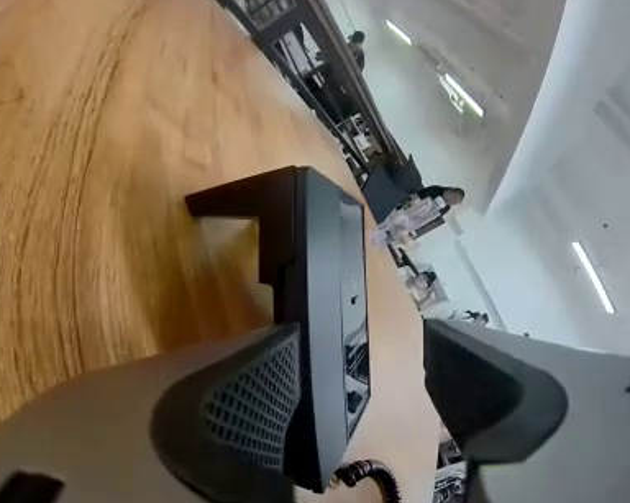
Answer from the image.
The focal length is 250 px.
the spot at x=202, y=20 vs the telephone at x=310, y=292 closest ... The telephone at x=310, y=292.
